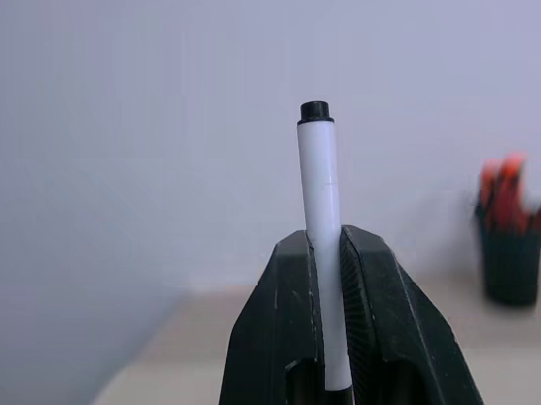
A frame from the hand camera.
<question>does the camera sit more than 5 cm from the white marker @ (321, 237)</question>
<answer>Yep.</answer>
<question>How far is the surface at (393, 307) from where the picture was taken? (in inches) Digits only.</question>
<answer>2.5</answer>
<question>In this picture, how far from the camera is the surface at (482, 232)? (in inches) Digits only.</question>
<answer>19.1</answer>
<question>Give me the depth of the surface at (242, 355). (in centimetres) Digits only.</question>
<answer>6.2</answer>
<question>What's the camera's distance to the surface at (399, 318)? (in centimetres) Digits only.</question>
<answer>6.2</answer>
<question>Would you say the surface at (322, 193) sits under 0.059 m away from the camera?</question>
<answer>Nope.</answer>
